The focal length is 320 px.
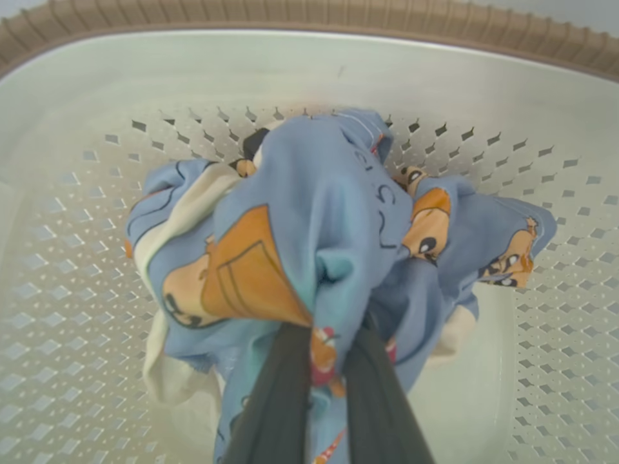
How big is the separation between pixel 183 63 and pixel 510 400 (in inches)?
9.52

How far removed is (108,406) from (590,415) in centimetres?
24.7

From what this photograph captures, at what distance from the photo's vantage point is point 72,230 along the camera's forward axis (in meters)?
0.151

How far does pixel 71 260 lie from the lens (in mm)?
155

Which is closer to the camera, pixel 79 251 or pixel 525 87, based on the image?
pixel 525 87

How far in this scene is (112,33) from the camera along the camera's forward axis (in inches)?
3.50

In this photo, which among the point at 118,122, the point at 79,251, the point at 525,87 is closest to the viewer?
the point at 525,87

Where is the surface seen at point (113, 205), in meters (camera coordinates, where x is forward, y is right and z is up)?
(0.160, -0.095, 0.013)

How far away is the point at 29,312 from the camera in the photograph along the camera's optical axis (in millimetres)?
138

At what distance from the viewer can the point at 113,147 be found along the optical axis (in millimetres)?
133

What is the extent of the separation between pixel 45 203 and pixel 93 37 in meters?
0.079

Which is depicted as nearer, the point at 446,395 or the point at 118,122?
the point at 118,122

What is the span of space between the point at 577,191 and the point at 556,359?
0.318 feet

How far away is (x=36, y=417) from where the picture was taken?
138 mm

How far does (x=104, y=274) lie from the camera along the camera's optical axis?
0.174 metres

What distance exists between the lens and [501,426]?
185 mm

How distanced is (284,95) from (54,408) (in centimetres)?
16.8

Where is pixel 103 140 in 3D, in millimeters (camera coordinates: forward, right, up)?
(128, -80, 36)

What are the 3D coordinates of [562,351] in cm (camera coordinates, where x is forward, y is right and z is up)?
(15.7, 13.6, -6.5)

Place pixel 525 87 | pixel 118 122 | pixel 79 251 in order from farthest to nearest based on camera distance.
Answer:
pixel 79 251 → pixel 118 122 → pixel 525 87

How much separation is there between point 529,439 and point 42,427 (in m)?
0.248

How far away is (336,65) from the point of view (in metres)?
0.096

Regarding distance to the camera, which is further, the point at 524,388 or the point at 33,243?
the point at 524,388
